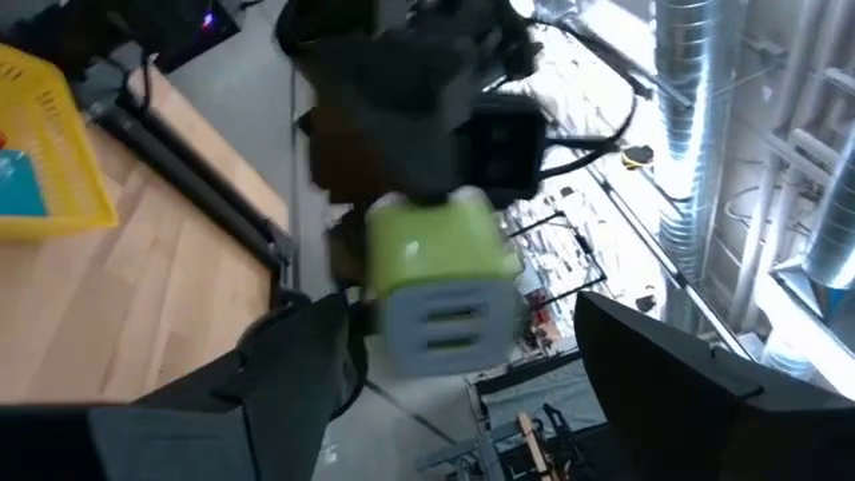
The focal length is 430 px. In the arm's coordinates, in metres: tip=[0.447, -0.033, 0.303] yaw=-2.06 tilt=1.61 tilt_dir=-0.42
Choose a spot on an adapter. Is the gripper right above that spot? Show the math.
Adapter: at (438, 289)
Spot straight below the gripper: below the picture
Offset right in the picture ≈ -0.013 m
Offset up in the picture ≈ -0.010 m, ignoring height (the point only appears above the landing spot because of the viewpoint)
Picture right, in the arm's axes = (cos(yaw), sin(yaw)) = (cos(-2.06), sin(-2.06)) = (-0.470, -0.883)
Picture up, in the arm's axes = (-sin(yaw), cos(yaw)) = (0.883, -0.470)
Move = offset right × picture right + offset up × picture up = -0.013 × (-0.470, -0.883) + (-0.010) × (0.883, -0.470) = (-0.003, 0.016) m
Target = tip + move = (0.447, -0.033) + (-0.003, 0.016) = (0.444, -0.017) m
Length of the move = √((-0.003)² + 0.016²) = 0.016 m
Lined up (within 0.02 m)? 0.016 < 0.02, so yes
